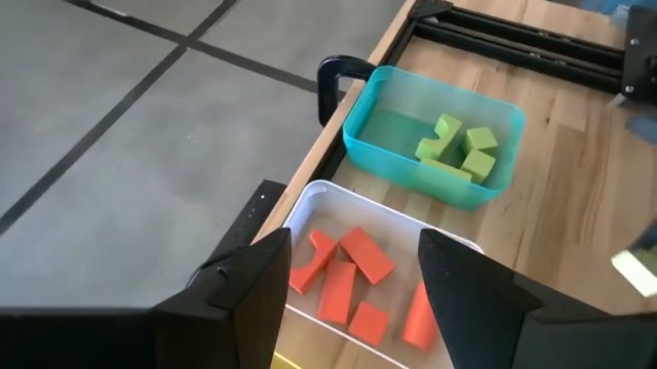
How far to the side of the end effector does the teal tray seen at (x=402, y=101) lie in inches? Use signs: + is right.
+3.4
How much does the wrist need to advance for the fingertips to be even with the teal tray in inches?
14.3
